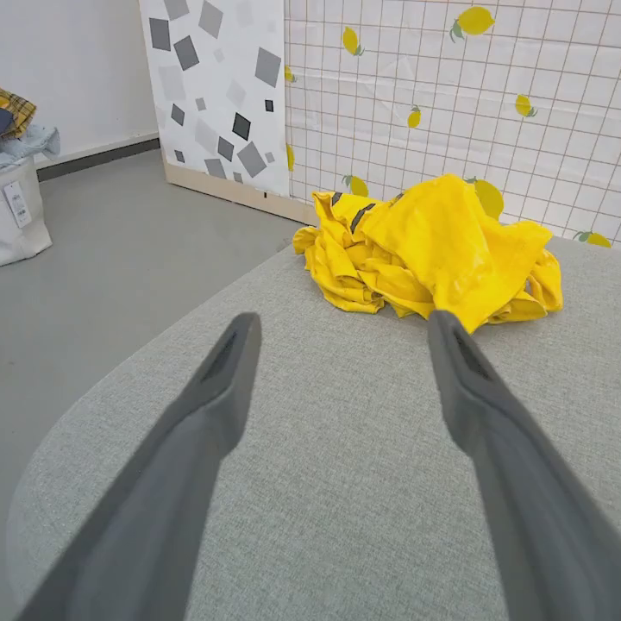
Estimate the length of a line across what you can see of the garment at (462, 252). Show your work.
True size ≈ 18.4 cm
Opposite edges: (312, 273), (546, 241)
Size in pixels = √((546 - 312)² + (273 - 241)²) = 236 px
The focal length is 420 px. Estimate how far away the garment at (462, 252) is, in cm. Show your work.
Distance from the camera = focal length × true size / size in pixels = 420 × 18.4 / 236 = 32.7 cm
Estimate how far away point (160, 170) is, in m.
1.722
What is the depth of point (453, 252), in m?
0.300
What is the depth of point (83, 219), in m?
1.357
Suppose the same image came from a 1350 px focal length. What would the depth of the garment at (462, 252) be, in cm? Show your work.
Distance from the camera = focal length × true size / size in pixels = 1350 × 18.4 / 236 = 105.3 cm
